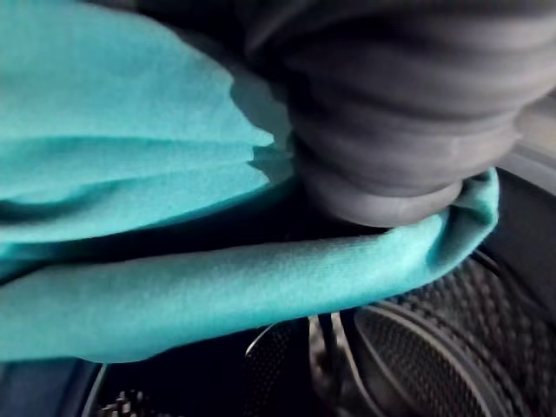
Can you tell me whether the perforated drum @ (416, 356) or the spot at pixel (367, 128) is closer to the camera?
The spot at pixel (367, 128) is closest.

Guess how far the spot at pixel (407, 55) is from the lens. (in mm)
Its depth is about 61 millimeters.

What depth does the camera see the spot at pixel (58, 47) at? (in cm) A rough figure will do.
7 centimeters.

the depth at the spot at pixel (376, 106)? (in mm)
Depth: 73 millimeters.

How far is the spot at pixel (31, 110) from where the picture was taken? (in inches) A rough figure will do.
It's about 3 inches away.

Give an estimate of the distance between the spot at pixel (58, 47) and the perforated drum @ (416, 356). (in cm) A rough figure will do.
They're about 17 centimeters apart.

